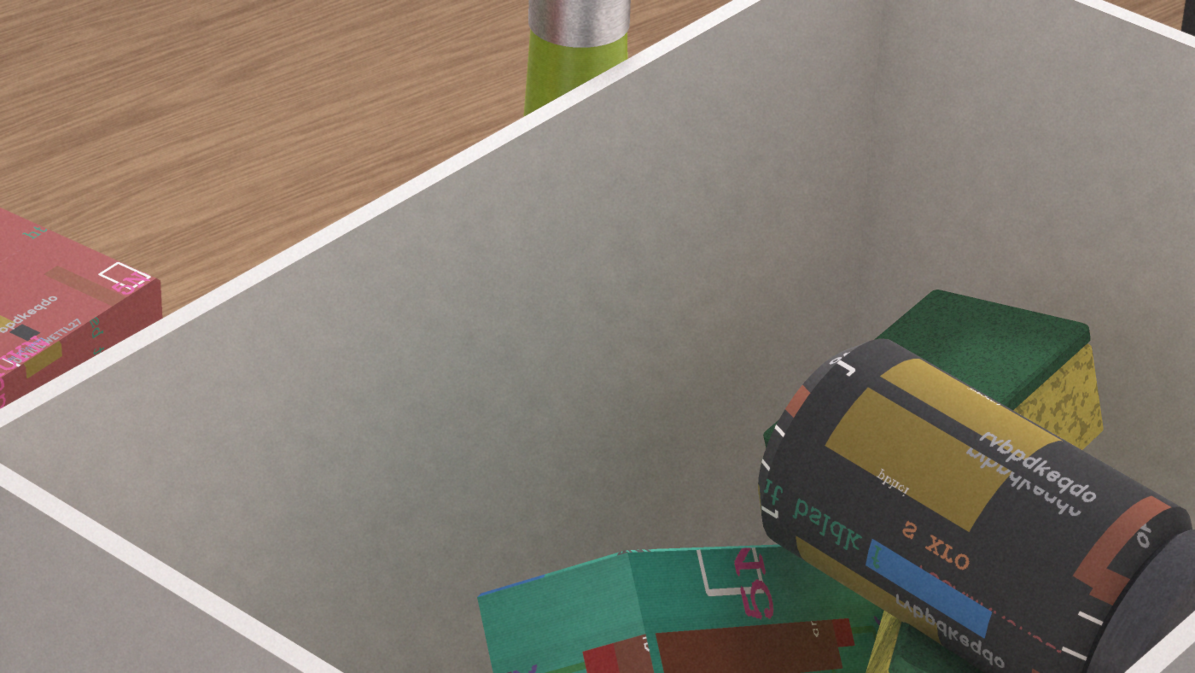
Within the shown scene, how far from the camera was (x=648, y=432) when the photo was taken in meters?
1.011

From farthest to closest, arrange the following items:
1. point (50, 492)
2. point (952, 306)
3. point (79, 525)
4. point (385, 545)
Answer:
1. point (952, 306)
2. point (385, 545)
3. point (50, 492)
4. point (79, 525)

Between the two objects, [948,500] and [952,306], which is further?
[952,306]

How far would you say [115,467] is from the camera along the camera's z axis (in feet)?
2.671

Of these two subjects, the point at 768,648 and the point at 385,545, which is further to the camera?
the point at 385,545

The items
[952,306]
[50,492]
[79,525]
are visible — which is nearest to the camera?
[79,525]

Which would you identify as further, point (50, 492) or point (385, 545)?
point (385, 545)

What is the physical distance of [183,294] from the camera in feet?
9.553

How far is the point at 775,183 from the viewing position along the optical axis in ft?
3.318

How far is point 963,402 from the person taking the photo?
32.39 inches

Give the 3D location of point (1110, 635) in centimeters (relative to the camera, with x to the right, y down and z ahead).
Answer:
(12.4, 7.2, 78.3)

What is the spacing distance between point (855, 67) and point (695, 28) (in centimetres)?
9.2

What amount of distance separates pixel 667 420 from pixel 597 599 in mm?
212

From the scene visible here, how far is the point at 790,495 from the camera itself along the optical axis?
32.57 inches

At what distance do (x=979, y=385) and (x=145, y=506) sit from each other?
0.844 feet

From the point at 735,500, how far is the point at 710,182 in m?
0.136

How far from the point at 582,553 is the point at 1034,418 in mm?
151

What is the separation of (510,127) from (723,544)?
23.0cm

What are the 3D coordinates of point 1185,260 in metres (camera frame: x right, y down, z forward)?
(0.178, -0.023, 0.983)

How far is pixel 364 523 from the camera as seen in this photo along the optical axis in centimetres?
90.9

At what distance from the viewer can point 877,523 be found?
2.667ft

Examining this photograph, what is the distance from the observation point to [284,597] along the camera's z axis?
89.3 centimetres

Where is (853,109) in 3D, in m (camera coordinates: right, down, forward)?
(0.081, -0.072, 1.031)
